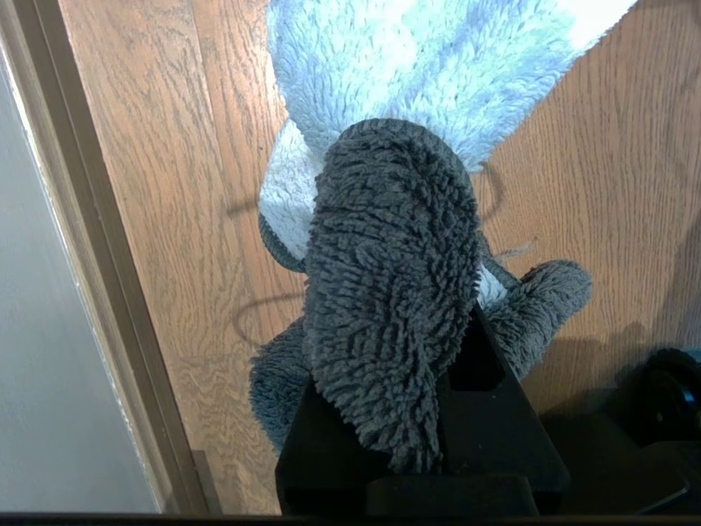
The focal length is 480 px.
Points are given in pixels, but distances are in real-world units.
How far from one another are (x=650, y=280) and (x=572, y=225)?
0.12 meters

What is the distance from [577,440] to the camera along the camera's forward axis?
1.688 ft

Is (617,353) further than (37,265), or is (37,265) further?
(617,353)

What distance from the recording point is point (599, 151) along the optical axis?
0.47 m

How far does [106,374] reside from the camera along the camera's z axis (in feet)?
1.65

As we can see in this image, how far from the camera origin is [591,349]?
1.833 ft

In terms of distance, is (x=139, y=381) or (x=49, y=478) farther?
(x=139, y=381)

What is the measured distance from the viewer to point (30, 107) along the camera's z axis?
41.0 centimetres

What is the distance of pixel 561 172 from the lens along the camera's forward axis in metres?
0.48

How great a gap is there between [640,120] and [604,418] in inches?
13.27

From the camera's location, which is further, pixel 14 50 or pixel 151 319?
pixel 151 319

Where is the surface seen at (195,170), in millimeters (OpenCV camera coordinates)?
(-161, -96, 497)

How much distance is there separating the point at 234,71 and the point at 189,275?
0.23 metres

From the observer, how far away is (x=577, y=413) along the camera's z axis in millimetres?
593

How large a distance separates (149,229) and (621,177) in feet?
1.64

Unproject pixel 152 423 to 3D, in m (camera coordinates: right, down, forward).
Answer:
(-0.231, 0.188, 0.556)

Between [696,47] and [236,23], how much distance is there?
0.42m

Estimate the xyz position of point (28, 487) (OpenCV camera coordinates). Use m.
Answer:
(-0.272, 0.190, 0.400)

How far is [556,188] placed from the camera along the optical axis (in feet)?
1.61

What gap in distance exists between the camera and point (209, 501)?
685 mm

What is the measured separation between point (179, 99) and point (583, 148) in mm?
403
